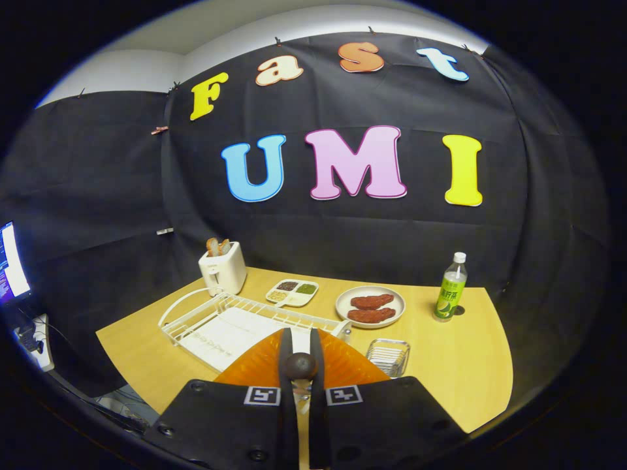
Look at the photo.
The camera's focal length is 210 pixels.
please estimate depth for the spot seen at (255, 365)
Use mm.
79 mm
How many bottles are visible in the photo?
There is one bottle.
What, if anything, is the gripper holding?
Nothing.
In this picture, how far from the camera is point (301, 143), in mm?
734 mm
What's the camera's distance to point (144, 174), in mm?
780 mm
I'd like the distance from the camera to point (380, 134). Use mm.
645 mm
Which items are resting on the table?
A toaster, a white wire rack, a divided dish, a plate of food, a small metal rack and a bottle.
